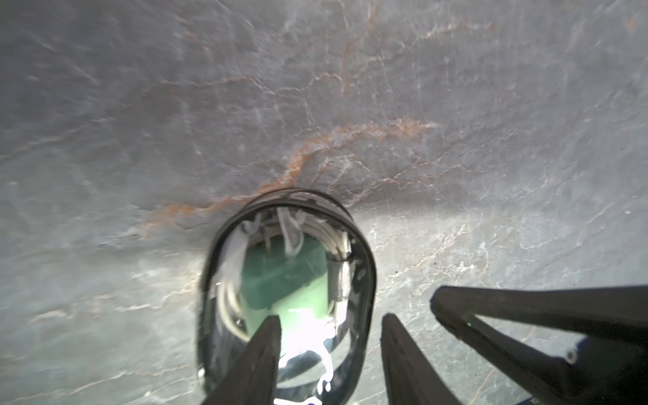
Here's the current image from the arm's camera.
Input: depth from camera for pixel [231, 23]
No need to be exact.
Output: 10 cm
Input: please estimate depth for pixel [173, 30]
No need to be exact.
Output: 9 cm
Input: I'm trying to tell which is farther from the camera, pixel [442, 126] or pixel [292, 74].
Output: Pixel [442, 126]
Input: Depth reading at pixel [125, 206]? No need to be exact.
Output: 10 cm
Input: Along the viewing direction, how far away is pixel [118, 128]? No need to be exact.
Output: 10 cm
